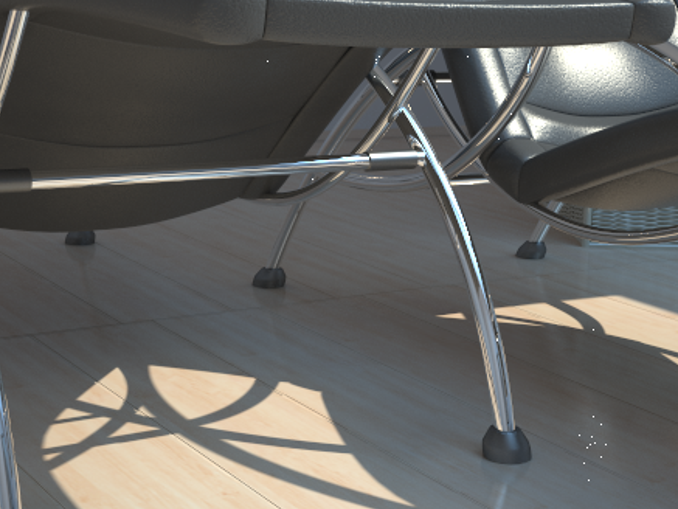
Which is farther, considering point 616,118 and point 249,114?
point 616,118

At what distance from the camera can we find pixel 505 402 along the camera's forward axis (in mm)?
2053

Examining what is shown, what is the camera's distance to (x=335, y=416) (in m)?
2.22

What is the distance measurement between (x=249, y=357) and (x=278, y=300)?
445 millimetres

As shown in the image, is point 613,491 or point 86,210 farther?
point 86,210

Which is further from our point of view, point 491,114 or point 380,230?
point 380,230

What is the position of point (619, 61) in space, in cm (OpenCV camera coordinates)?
(56, -39, 274)

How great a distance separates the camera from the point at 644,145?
2.10 meters

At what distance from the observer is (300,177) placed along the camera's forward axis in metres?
4.66

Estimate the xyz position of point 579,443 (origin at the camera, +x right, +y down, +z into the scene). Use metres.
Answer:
(0.38, 0.29, 2.13)

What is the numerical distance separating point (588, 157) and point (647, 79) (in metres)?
0.61

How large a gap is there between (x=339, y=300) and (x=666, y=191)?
867 mm

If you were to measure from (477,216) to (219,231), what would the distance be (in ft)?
2.65

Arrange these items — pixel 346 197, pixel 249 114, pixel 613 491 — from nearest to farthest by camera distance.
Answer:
1. pixel 613 491
2. pixel 249 114
3. pixel 346 197

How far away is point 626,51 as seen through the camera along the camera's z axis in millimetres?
2757

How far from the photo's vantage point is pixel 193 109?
6.86 feet

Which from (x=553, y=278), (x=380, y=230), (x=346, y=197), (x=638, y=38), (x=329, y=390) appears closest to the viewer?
(x=638, y=38)

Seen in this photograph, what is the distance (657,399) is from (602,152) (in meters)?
0.47

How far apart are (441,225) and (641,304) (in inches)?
37.5

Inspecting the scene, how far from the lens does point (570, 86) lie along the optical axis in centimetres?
264

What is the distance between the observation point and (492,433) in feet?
6.73

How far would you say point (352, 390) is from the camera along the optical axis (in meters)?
2.37

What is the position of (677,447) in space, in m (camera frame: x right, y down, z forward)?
(0.53, 0.30, 2.12)
